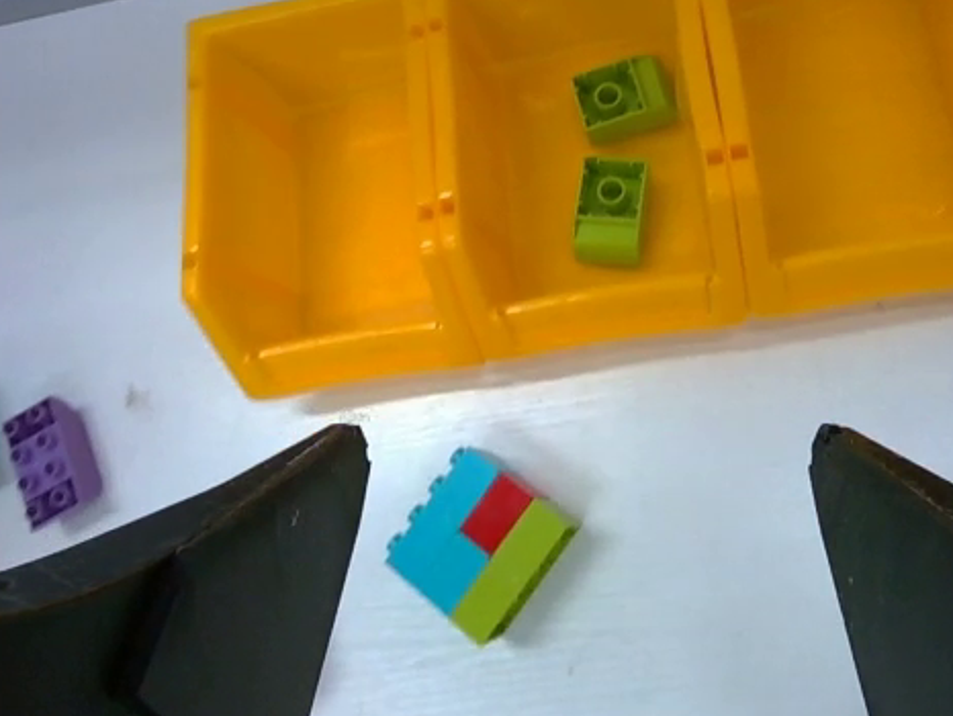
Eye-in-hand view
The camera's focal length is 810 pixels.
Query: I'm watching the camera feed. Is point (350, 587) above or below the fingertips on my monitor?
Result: below
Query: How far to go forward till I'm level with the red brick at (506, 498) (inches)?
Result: 3.6
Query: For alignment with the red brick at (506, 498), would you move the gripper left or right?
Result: left
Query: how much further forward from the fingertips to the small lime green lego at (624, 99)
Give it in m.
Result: 0.261
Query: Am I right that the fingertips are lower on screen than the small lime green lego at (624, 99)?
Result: yes
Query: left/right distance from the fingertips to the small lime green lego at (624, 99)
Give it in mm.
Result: 18 right
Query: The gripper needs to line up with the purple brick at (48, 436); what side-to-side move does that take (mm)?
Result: 276 left
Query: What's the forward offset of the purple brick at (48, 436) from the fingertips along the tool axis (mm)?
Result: 143
